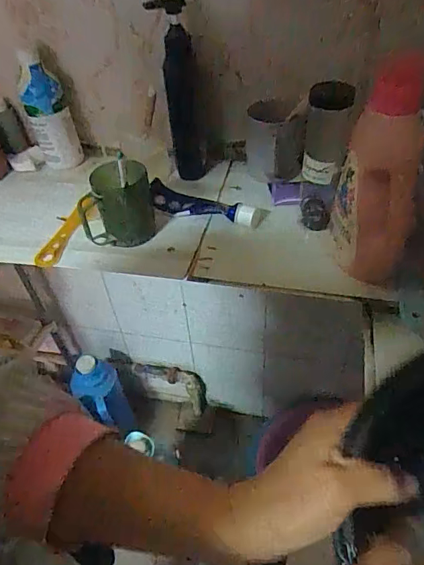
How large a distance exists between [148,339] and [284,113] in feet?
2.385

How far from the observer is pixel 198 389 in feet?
4.138

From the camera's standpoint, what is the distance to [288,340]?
3.523ft

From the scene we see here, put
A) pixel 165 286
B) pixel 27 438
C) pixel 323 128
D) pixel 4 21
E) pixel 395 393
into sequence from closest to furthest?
1. pixel 27 438
2. pixel 395 393
3. pixel 323 128
4. pixel 4 21
5. pixel 165 286

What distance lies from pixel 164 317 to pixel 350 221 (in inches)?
27.28

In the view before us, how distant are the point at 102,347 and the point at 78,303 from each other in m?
0.172

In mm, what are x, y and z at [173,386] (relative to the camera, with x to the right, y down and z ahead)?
(-110, 298, 1270)

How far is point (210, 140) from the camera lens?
2.499 ft

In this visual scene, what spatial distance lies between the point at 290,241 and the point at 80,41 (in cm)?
47.5

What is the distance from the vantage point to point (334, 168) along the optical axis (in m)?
0.533

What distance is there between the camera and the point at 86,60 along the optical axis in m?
0.725

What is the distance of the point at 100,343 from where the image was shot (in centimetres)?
121.8

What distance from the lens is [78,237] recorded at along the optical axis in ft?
2.020

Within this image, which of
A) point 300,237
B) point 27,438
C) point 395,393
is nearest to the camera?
point 27,438

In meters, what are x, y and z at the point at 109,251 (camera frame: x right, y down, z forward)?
(-0.139, -0.042, 0.604)

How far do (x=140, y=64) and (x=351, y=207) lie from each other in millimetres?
384

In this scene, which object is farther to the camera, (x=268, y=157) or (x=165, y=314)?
(x=165, y=314)

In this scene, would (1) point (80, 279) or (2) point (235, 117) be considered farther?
(1) point (80, 279)

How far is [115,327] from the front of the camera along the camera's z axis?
1.170 meters

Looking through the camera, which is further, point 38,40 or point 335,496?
point 38,40

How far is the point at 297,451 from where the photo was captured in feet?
0.807

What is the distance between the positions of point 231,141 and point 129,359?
28.84 inches

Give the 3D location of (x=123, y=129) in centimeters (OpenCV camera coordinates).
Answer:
(-14.5, -25.0, 73.0)
